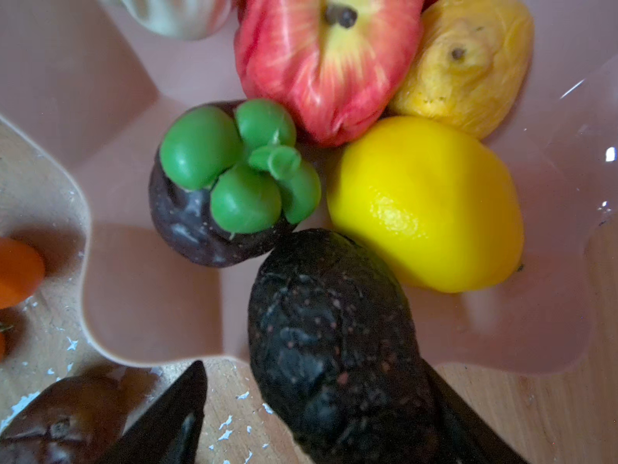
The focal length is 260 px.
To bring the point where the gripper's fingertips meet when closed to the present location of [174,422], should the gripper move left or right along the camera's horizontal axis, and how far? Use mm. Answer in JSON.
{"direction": "left", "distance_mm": 39}

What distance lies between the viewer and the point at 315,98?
0.277 ft

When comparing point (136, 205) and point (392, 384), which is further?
point (136, 205)

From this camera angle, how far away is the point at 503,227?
9.6 cm

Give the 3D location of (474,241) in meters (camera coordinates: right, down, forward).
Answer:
(0.059, 0.003, 0.092)

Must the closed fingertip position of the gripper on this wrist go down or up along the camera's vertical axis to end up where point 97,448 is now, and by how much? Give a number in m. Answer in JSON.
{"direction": "down", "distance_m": 0.057}

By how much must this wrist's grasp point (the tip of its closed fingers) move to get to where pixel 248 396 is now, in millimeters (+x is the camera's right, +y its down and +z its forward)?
(-42, 56, 84)

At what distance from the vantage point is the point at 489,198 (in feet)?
0.309

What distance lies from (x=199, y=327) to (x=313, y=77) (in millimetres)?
101

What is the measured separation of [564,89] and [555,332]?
0.103 meters

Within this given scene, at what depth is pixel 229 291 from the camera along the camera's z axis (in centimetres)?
12.5

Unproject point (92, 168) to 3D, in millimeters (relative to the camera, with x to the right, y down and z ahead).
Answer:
(-87, -24, 104)

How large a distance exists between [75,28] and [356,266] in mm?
131

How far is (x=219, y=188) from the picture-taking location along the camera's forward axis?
7.8cm

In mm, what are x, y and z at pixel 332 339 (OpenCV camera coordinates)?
(6, 25, 65)

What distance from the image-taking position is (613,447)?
20.4cm

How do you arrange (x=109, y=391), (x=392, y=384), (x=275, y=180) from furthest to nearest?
1. (x=109, y=391)
2. (x=275, y=180)
3. (x=392, y=384)

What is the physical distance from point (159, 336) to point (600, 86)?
0.211 m

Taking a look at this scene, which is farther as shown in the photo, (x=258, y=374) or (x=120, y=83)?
(x=120, y=83)

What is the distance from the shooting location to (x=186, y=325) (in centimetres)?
10.9

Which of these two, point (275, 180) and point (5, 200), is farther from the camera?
point (5, 200)

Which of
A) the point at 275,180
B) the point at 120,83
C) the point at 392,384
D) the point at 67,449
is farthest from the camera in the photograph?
the point at 67,449

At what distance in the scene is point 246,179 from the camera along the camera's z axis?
79 millimetres

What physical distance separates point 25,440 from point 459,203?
0.718 feet

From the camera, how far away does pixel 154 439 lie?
6.6 centimetres

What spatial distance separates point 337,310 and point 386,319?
1.5cm

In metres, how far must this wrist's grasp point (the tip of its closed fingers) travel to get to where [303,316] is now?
0.038
